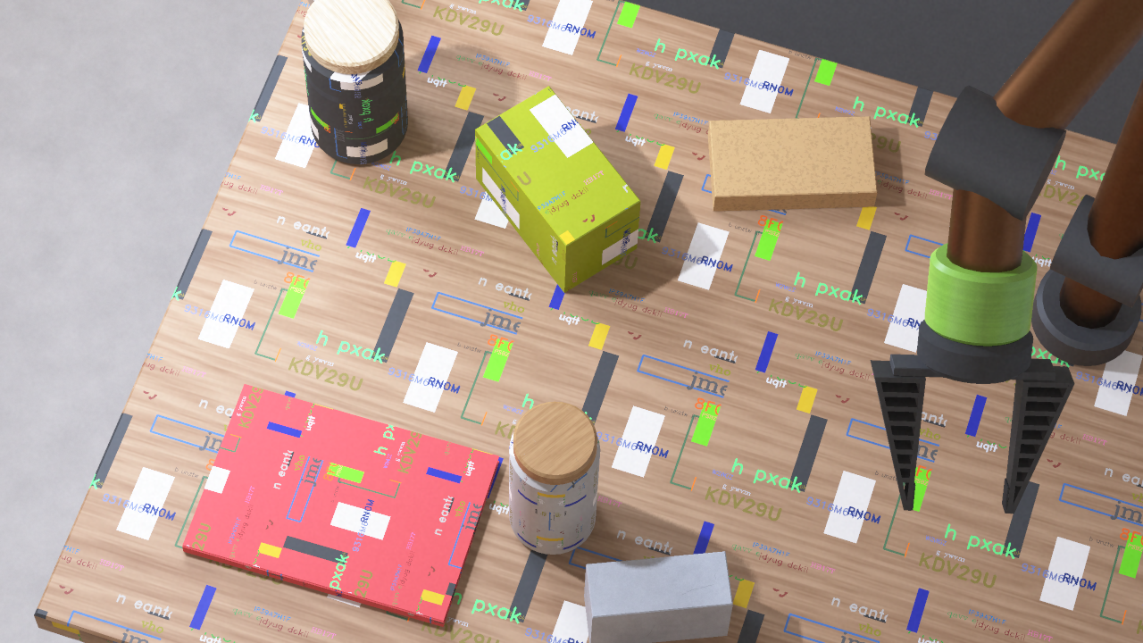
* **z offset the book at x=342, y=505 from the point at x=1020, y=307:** 1.2 ft.
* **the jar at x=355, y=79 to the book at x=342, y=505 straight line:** 1.0 ft.
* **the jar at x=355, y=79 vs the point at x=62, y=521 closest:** The jar at x=355, y=79.
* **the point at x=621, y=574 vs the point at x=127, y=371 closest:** The point at x=621, y=574.
